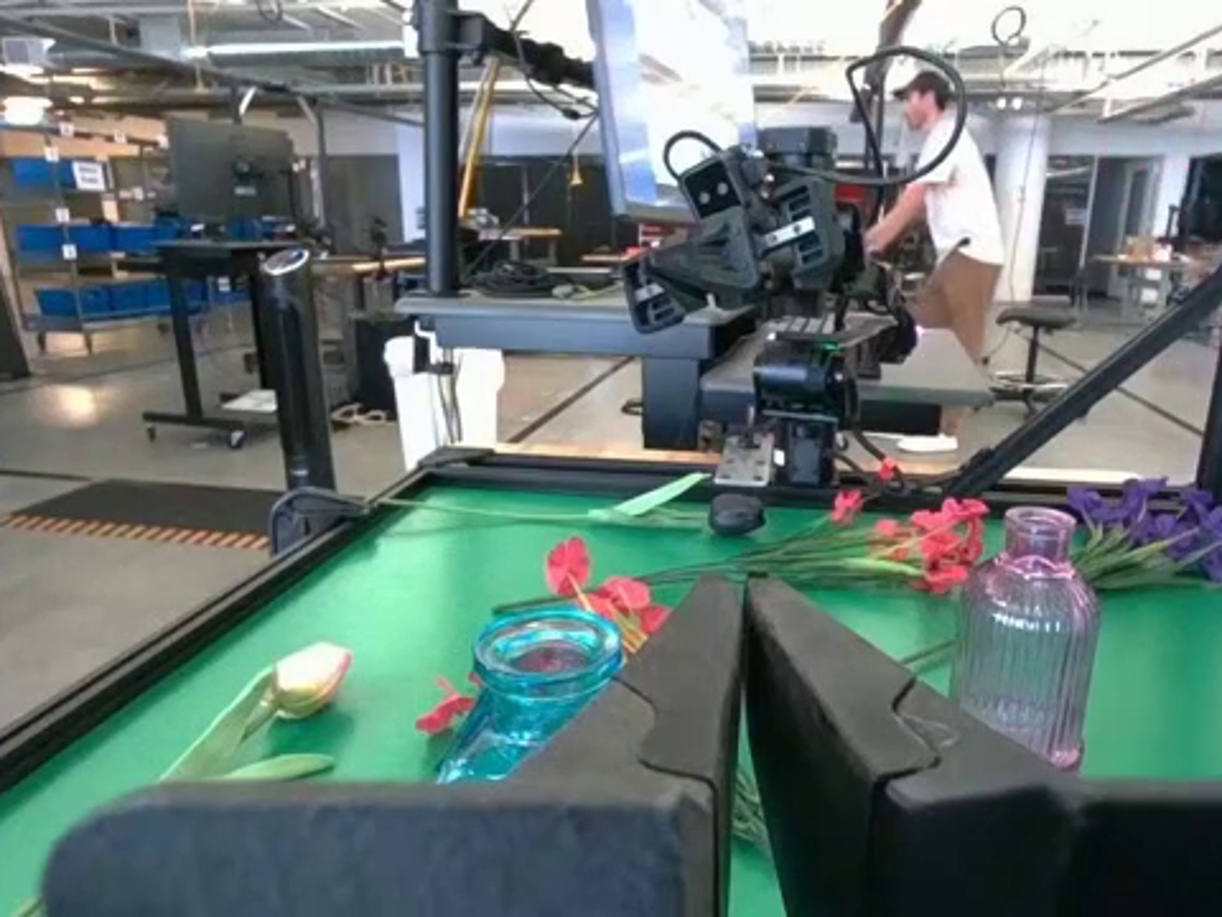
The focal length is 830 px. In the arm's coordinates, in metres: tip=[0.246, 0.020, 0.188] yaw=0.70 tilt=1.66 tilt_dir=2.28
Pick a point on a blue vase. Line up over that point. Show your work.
Blue vase: pixel (538, 686)
Going straight down, the gripper lands: below the picture
Error right in the picture ~ -0.049 m
Error up in the picture ~ 0.125 m
Picture right, in the arm's axes = (cos(yaw), sin(yaw)) = (cos(0.70), sin(0.70)) = (0.765, 0.644)
Picture up, in the arm's axes = (-sin(yaw), cos(yaw)) = (-0.644, 0.765)
Move = error right * picture right + error up * picture up = -0.049 * (0.765, 0.644) + 0.125 * (-0.644, 0.765) = (-0.118, 0.064) m
Target = tip + move = (0.246, 0.020) + (-0.118, 0.064) = (0.128, 0.084) m
Distance to move = sqrt((-0.118)**2 + 0.064**2) = 0.134 m
Already lined up (within 0.02 m)? 0.134 >= 0.02, so no
